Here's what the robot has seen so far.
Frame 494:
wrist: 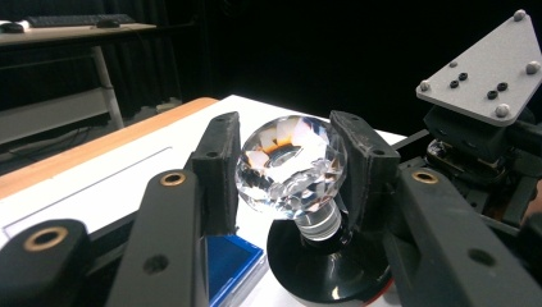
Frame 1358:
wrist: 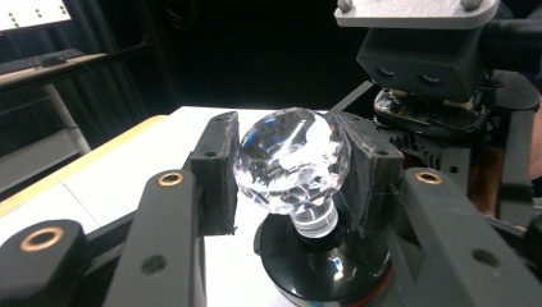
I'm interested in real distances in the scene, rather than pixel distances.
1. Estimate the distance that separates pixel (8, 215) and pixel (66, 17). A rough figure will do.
1473 millimetres
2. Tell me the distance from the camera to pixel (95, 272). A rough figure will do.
62 millimetres
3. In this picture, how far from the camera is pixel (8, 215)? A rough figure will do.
357 millimetres
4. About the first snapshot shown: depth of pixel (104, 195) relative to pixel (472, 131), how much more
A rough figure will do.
82 millimetres
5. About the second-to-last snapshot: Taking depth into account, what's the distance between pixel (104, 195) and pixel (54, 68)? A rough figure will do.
1625 millimetres
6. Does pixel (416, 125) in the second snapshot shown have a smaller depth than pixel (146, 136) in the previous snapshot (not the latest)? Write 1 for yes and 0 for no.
1
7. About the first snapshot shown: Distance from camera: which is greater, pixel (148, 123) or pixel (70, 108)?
pixel (70, 108)
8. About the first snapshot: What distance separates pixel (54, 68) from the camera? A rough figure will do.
1437 millimetres
